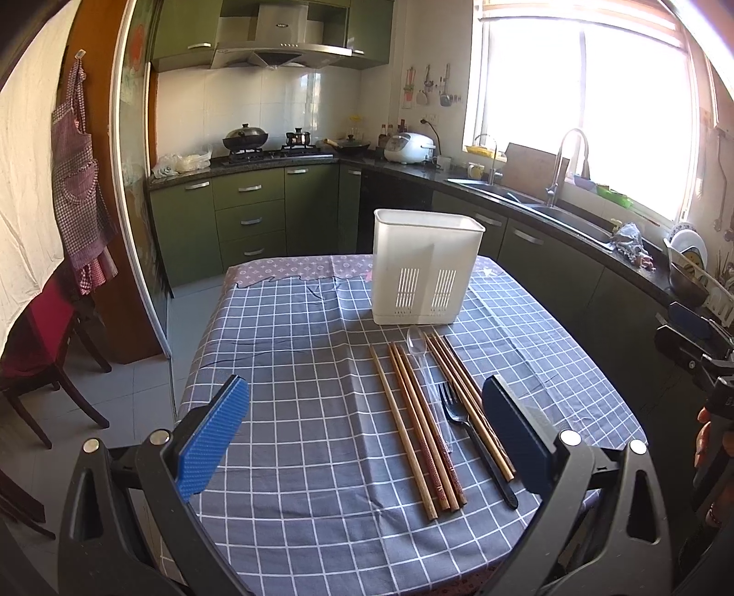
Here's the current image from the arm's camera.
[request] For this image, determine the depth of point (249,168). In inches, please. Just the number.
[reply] 58.0
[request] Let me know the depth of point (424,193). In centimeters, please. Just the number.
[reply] 123.7
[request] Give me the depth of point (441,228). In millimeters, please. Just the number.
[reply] 332
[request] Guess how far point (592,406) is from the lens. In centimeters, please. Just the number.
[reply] 27.9
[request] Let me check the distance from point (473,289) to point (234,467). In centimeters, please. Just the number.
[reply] 49.1
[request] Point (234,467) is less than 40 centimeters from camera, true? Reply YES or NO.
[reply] YES
